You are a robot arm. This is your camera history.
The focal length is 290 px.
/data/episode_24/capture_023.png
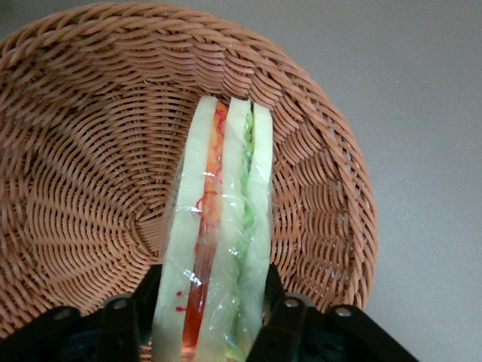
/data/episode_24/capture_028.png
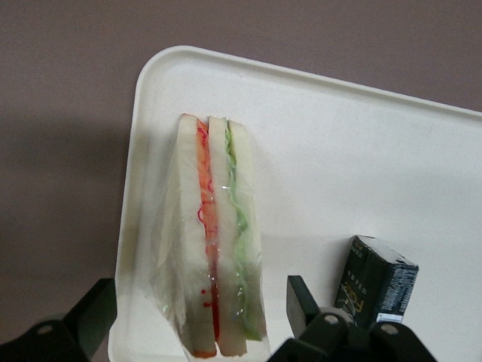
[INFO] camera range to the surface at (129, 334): 10 inches
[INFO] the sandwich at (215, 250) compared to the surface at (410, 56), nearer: the sandwich at (215, 250)
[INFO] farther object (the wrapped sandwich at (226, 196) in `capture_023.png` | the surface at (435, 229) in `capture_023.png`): the surface at (435, 229) in `capture_023.png`
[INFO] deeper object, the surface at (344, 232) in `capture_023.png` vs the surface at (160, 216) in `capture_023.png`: the surface at (160, 216) in `capture_023.png`
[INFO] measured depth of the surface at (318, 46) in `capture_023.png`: 8 inches
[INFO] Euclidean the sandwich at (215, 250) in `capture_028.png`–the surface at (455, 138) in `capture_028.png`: 9 inches
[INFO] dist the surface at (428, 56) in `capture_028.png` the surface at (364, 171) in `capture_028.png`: 4 inches
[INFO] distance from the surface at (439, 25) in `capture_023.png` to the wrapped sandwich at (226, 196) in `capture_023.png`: 8 inches
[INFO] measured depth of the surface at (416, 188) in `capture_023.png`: 9 inches
